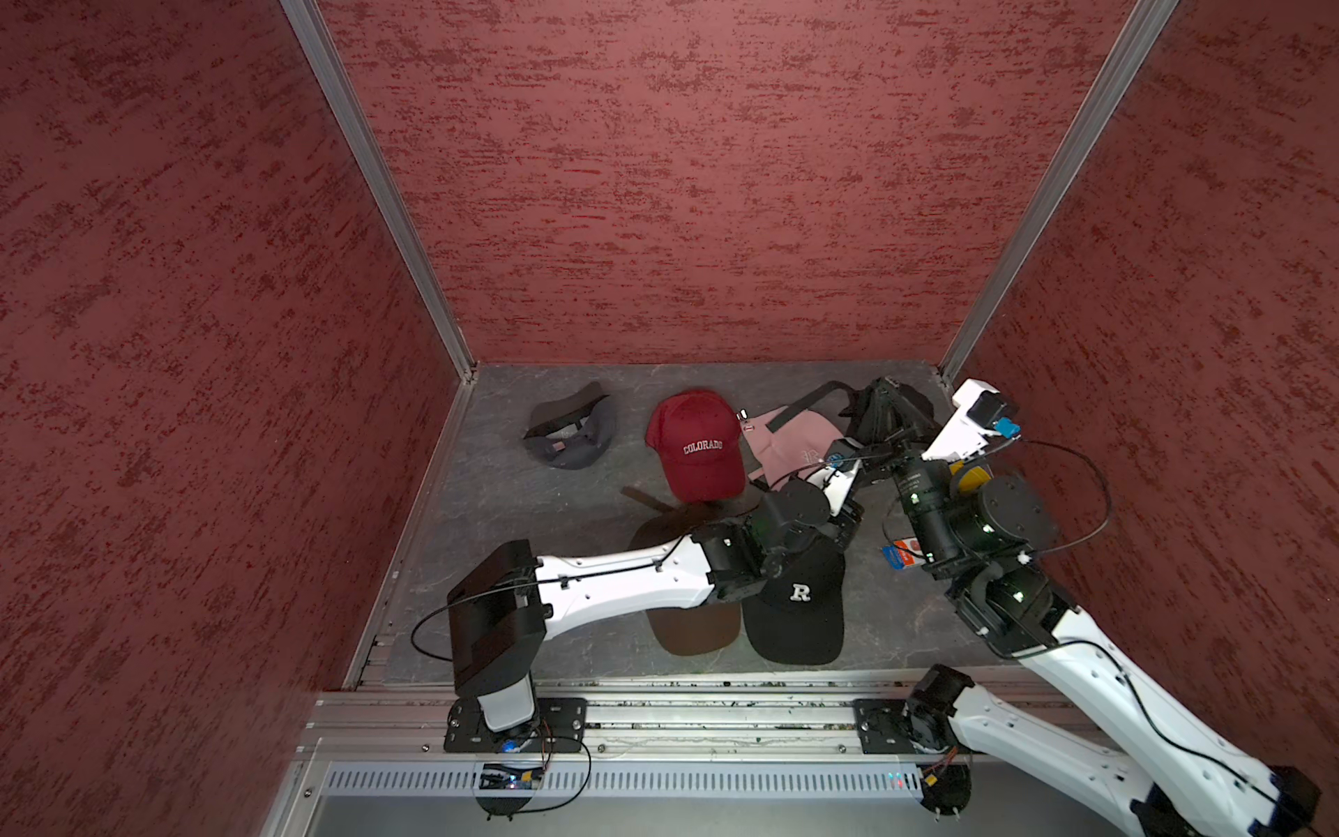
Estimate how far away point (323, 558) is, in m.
0.781
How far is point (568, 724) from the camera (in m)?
0.751
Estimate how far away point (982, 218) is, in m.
0.971
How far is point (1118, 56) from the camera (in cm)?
75.1
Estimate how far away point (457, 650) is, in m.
0.455
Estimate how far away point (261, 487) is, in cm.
67.0
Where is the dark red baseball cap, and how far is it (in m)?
(698, 439), 0.996 m
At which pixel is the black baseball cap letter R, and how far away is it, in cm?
(799, 616), 84.8 cm
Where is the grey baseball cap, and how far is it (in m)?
(569, 431), 1.087 m
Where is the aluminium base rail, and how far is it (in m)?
(629, 712), 0.774 m
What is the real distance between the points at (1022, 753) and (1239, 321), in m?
0.578
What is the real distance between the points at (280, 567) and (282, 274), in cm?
40.7
